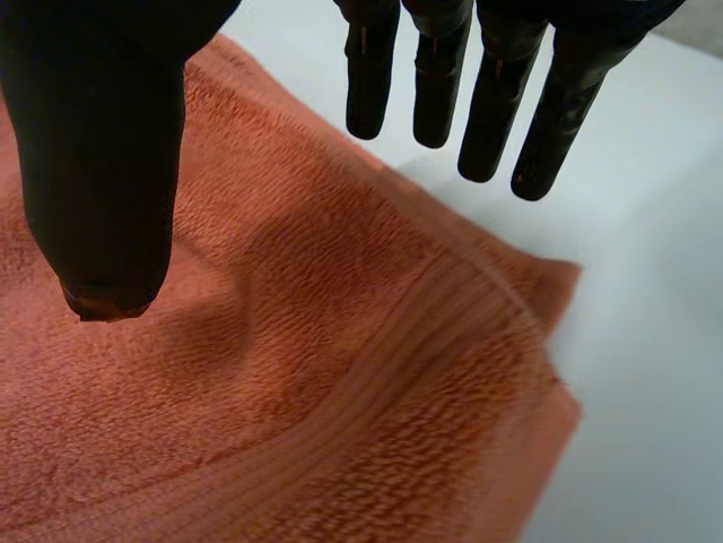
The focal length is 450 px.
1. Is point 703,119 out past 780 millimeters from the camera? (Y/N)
N
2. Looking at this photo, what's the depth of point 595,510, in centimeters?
12.5 centimeters
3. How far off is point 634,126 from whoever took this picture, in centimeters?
29.9 centimeters
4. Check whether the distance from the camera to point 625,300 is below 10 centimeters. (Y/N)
N
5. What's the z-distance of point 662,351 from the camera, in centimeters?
16.8 centimeters
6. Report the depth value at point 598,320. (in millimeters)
174 millimeters
